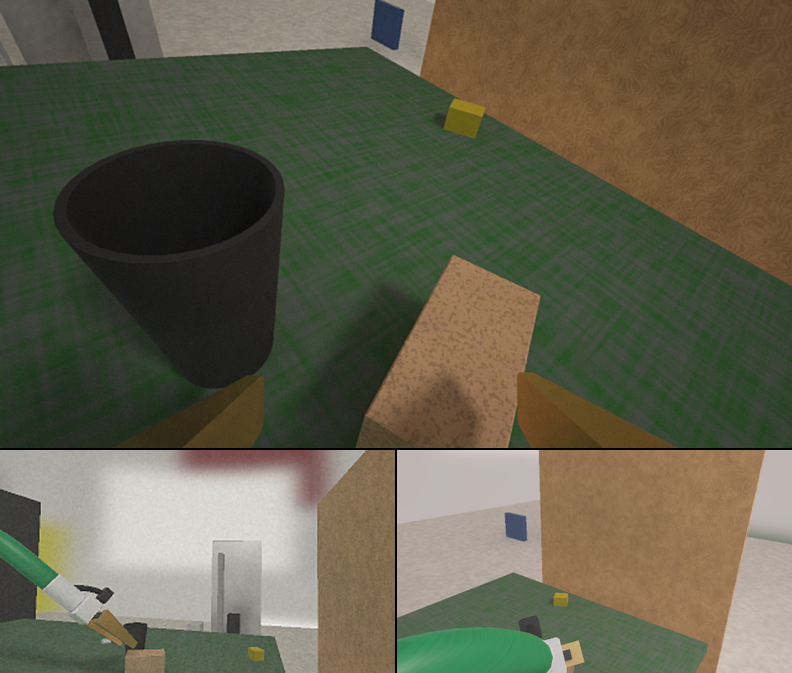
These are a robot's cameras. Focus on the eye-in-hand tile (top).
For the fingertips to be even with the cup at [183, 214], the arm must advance 0.048 metres.
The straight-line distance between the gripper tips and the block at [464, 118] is 0.369 metres.
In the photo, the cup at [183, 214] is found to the left of the gripper.
